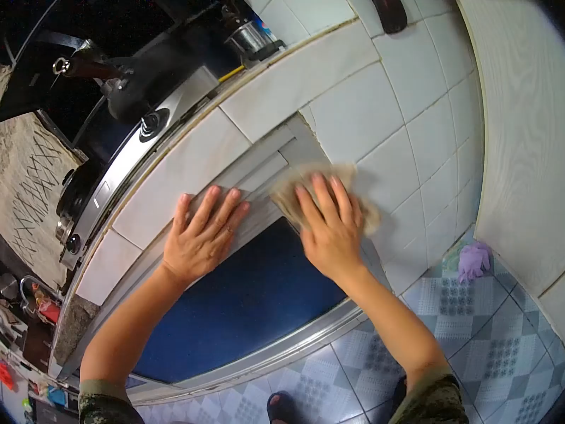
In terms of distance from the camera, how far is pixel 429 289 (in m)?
0.598

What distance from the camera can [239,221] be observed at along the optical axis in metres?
0.308

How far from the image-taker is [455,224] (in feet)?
1.839

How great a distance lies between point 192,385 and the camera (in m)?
0.712

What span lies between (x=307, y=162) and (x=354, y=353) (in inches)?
26.51

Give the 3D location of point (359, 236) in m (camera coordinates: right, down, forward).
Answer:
(0.121, 0.038, 0.329)

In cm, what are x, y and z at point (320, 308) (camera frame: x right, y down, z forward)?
(11.6, 29.2, 60.6)

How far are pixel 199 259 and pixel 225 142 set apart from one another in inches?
6.46

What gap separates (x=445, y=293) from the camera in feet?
1.833

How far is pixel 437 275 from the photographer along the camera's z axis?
60.4cm

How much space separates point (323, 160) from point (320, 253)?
0.137 meters

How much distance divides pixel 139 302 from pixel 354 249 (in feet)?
1.055

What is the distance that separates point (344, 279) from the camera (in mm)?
313

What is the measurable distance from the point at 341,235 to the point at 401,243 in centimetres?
27.4

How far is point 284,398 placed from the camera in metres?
0.593

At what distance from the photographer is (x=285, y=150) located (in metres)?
0.283

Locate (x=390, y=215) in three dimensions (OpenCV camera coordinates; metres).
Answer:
(0.217, 0.006, 0.400)

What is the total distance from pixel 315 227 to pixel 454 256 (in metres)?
0.650
